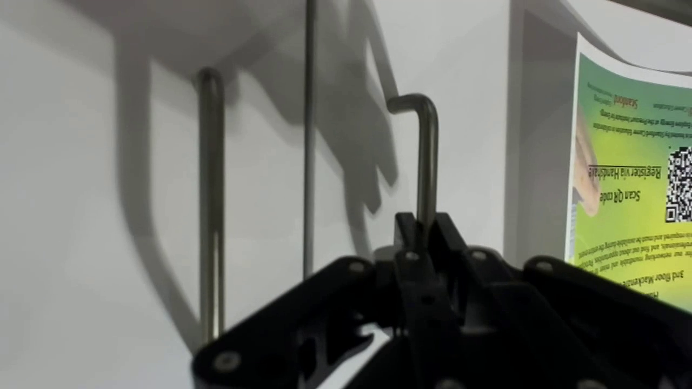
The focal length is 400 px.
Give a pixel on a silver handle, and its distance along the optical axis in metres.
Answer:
(428, 157), 0.160 metres

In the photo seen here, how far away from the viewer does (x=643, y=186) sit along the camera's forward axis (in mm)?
263

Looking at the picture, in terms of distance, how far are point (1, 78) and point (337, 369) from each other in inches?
5.23

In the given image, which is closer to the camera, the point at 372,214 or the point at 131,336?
the point at 131,336

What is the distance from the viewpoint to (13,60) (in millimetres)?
121

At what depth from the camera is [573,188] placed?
20.0 centimetres

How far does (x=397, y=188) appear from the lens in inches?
7.26

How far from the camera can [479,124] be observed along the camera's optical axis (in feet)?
0.668

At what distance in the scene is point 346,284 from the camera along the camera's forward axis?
0.111m

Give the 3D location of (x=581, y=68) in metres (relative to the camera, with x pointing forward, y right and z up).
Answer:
(0.199, 0.117, 0.064)

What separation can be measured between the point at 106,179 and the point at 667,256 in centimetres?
34.2

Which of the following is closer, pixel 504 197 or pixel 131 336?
pixel 131 336

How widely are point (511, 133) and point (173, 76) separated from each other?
6.54 inches

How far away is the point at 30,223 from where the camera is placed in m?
0.125

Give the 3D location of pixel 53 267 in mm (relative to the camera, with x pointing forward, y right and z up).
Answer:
(128, -95, -23)

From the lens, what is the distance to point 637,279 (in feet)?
0.871

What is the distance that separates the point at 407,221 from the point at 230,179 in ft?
0.232

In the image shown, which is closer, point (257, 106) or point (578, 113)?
point (257, 106)
